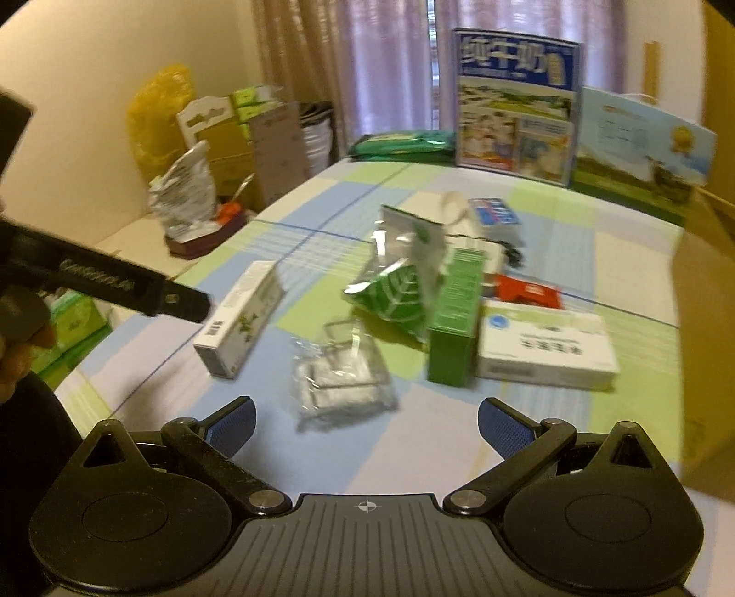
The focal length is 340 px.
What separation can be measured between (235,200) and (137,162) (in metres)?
0.667

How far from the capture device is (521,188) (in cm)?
52.7

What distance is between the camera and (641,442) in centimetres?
6.4

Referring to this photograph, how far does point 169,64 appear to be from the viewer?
1.111 meters

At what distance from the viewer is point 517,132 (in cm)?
50.5

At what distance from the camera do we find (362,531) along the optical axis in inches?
1.96

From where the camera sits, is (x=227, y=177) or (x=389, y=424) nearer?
(x=389, y=424)

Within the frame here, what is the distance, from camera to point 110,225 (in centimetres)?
124.6

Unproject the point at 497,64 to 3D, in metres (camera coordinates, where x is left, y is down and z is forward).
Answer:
(-0.219, -0.429, 0.435)

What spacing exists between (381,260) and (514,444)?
10.45 inches

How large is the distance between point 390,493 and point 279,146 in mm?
1312

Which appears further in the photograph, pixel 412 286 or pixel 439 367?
pixel 412 286

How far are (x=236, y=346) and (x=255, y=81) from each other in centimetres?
196.4

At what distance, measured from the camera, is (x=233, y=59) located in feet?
4.642

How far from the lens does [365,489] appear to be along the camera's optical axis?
0.205 m

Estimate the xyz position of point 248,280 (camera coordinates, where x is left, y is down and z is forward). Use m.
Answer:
(0.117, -0.037, 0.324)

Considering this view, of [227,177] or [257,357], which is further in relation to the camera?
[227,177]

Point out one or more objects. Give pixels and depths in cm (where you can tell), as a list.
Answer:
- white medicine box (547, 350): 24.4 cm
- blue-white box (494, 212): 40.3 cm
- green leaf (399, 284): 30.2 cm
- brown cardboard box (702, 322)
- red packet (528, 288): 30.9 cm
- clear plastic case (342, 377)
